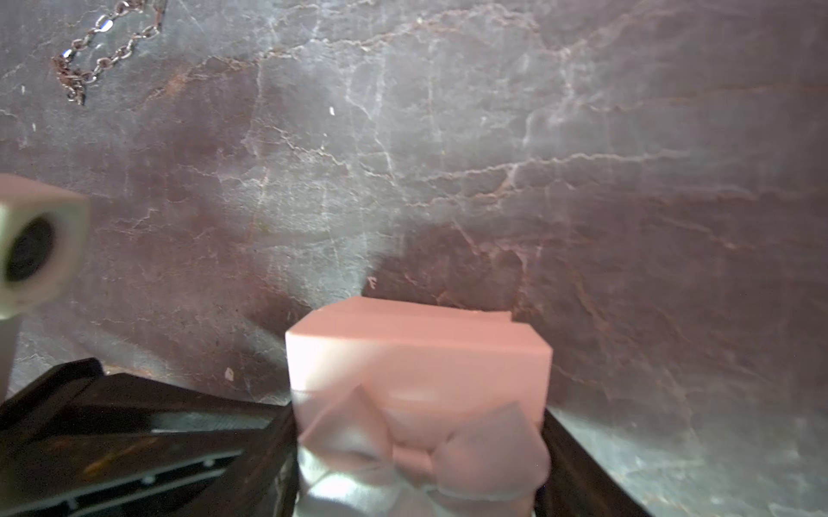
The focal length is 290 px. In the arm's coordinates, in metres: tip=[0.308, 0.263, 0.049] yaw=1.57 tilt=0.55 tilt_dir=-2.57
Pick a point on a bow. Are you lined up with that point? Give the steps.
Bow: pixel (487, 465)
Where the gripper would land: (410, 418)
Gap right in the picture ≈ 0.026 m
Gap up in the picture ≈ 0.003 m
Picture right, in the arm's axes = (cos(yaw), sin(yaw)) = (cos(1.57), sin(1.57)) = (0.001, 1.000)
Picture up, in the arm's axes = (-sin(yaw), cos(yaw)) = (-1.000, 0.001)
Move = gap right * picture right + gap up * picture up = 0.026 * (0.001, 1.000) + 0.003 * (-1.000, 0.001) = (-0.003, 0.026) m
Goal = tip + move = (0.308, 0.263) + (-0.003, 0.026) = (0.305, 0.289) m
Distance to move = sqrt((-0.003)^2 + 0.026^2) = 0.026 m
Lined up (within 0.02 m)? 0.026 >= 0.02, so no
